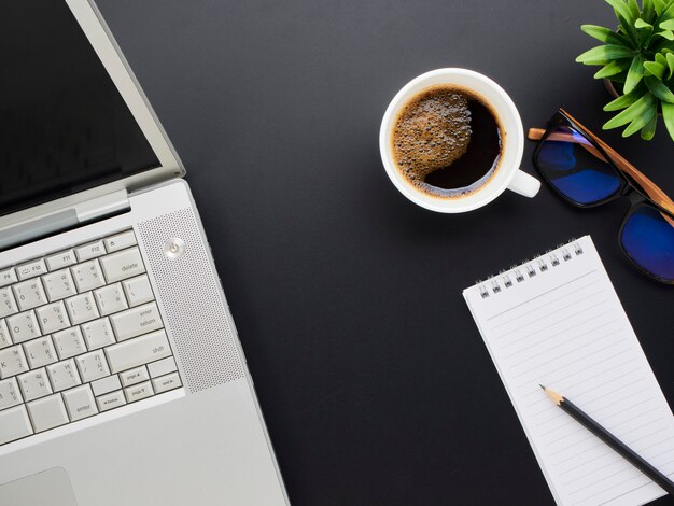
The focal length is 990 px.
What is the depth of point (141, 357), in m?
0.568
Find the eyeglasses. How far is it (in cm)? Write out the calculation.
Position in the image: (606, 184)
Opposite edges: (539, 128), (673, 283)
Size in the image = sqrt((673 - 539)**2 + (283 - 128)**2) = 205 px
Physical size ~ 12.8 cm
Depth = focal length * physical size / size in the image = 990 * 12.8 / 205 = 61.8 cm
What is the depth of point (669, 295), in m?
0.620
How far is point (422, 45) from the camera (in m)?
0.621
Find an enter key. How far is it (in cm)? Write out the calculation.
Position in the image: (136, 321)
Opposite edges: (113, 328), (158, 314)
Size in the image = sqrt((158 - 113)**2 + (328 - 314)**2) = 47 px
Physical size ~ 2.7 cm
Depth = focal length * physical size / size in the image = 990 * 2.7 / 47 = 56.9 cm
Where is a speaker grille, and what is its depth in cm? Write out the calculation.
Position in the image: (192, 300)
Opposite edges: (166, 214), (218, 382)
Size in the image = sqrt((218 - 166)**2 + (382 - 214)**2) = 176 px
Physical size ~ 10.2 cm
Depth = focal length * physical size / size in the image = 990 * 10.2 / 176 = 57.4 cm
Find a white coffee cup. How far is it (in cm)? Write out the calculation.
Position in the image: (508, 146)
Opposite edges: (396, 95), (534, 194)
Size in the image = sqrt((534 - 396)**2 + (194 - 95)**2) = 170 px
Physical size ~ 9.8 cm
Depth = focal length * physical size / size in the image = 990 * 9.8 / 170 = 57.1 cm
